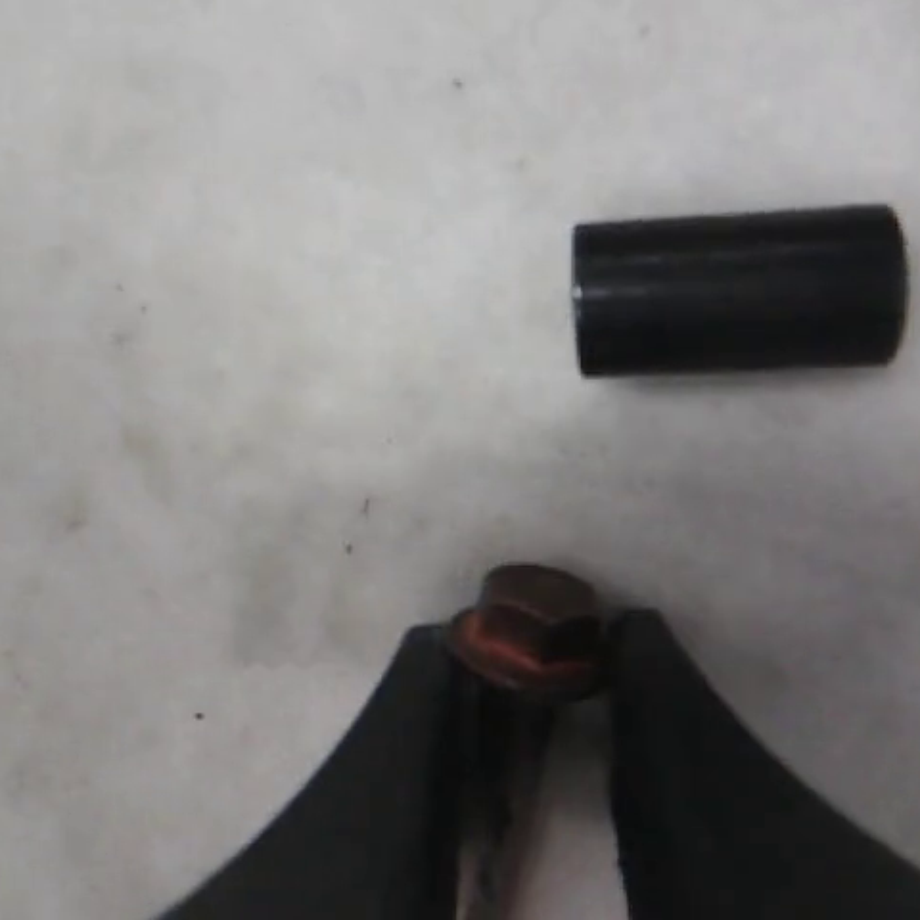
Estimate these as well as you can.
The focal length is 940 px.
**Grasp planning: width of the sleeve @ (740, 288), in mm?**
Just about 17 millimetres.

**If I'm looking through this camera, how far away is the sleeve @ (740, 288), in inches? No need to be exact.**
I'd say 4 inches.

